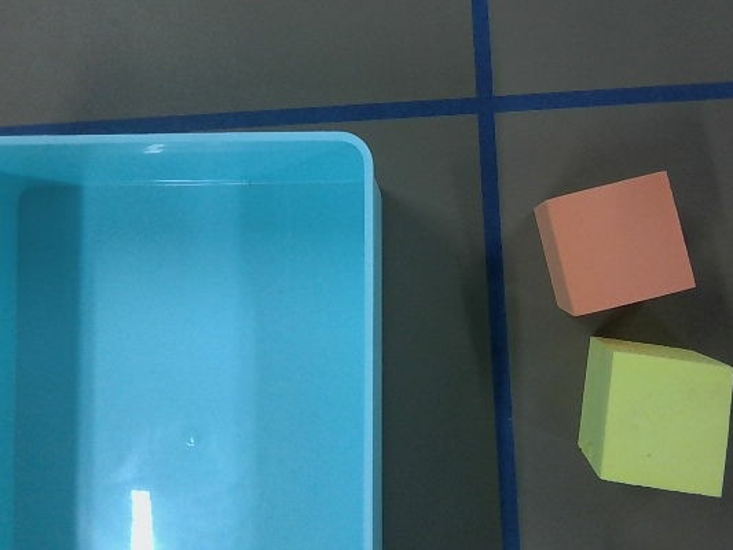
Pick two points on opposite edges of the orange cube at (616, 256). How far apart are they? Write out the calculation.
Actual size: about 6.0 cm
Edges: (599, 188), (628, 302)
Apparent size = sqrt((628 - 599)^2 + (302 - 188)^2) = 118 px
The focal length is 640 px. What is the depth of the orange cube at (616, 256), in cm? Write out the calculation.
Distance from the camera = focal length * actual size / apparent size = 640 * 6.0 / 118 = 32.5 cm
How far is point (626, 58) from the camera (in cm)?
38.5
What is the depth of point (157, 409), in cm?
38.0
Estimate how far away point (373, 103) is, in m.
0.390
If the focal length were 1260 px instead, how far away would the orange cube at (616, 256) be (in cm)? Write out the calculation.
Distance from the camera = focal length * actual size / apparent size = 1260 * 6.0 / 118 = 64.1 cm
